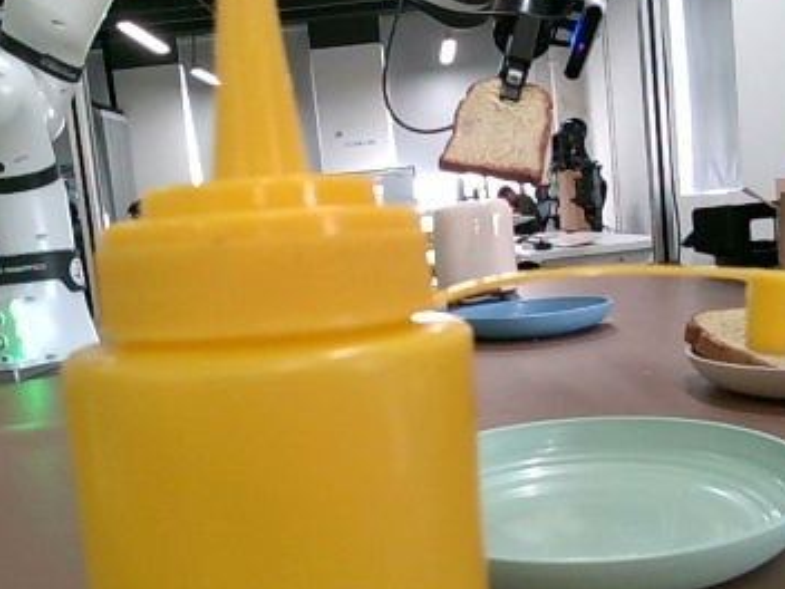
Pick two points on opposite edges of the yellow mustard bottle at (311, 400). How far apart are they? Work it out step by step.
Real size ~ 4.1 cm
Endpoints: (67, 418), (471, 389)
Size in the image = sqrt((471 - 67)**2 + (418 - 389)**2) = 405 px
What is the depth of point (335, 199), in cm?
8.7
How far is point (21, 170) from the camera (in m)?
1.038
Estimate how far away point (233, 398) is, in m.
0.077
